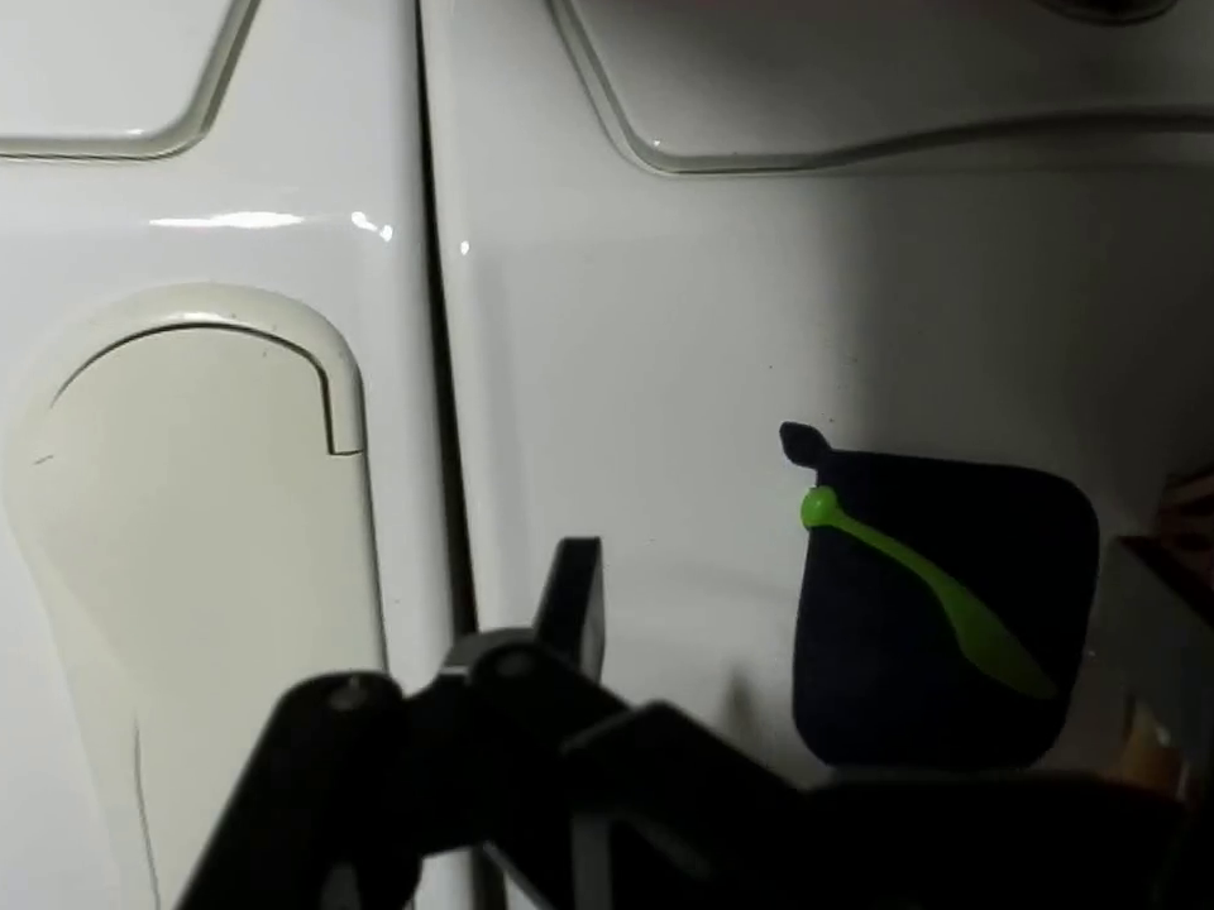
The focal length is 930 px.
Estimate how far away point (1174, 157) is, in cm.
43.4
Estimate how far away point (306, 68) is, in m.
0.359
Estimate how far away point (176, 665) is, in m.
0.389
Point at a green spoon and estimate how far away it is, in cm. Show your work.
Pixel: (993, 646)
Endpoints: (807, 492), (1053, 695)
Apparent size = sqrt((1053 - 807)**2 + (695 - 492)**2) = 319 px
Actual size ~ 15.8 cm
Depth = focal length * actual size / apparent size = 930 * 15.8 / 319 = 46.1 cm
